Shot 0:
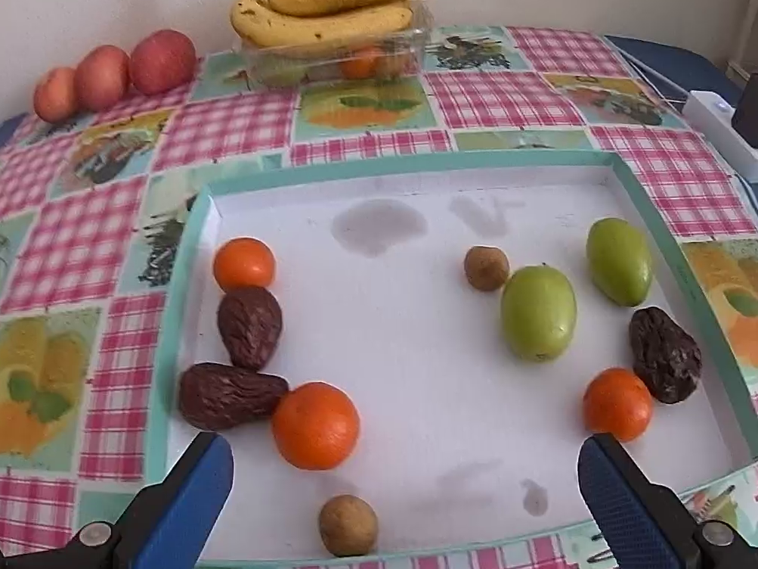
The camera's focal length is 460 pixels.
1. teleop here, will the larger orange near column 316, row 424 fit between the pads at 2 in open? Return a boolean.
True
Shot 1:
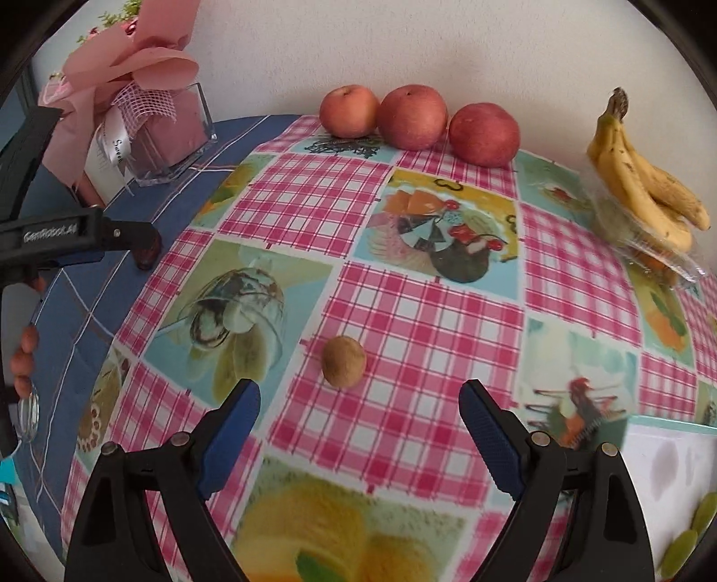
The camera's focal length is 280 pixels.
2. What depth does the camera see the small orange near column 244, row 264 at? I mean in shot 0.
9.5 in.
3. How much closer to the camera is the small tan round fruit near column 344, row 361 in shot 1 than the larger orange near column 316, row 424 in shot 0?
2.1 in.
